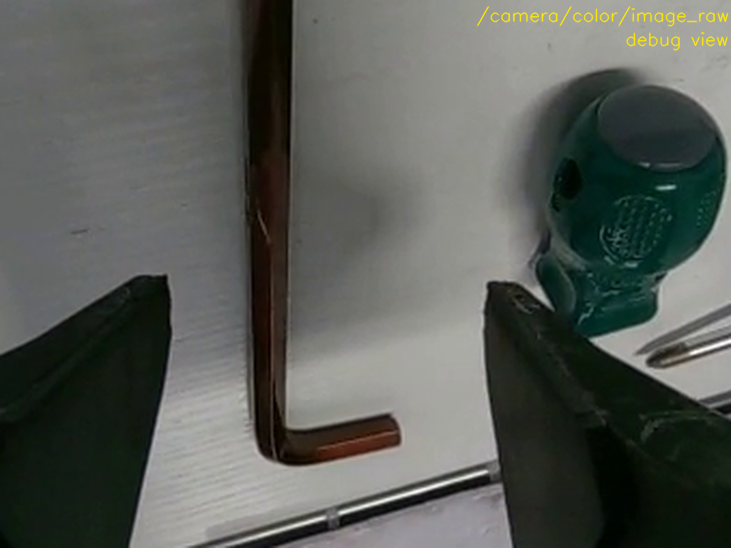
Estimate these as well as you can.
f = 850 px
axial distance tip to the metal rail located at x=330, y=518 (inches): 0.3
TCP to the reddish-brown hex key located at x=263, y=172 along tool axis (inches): 1.0
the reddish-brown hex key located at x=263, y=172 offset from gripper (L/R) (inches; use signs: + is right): -0.5
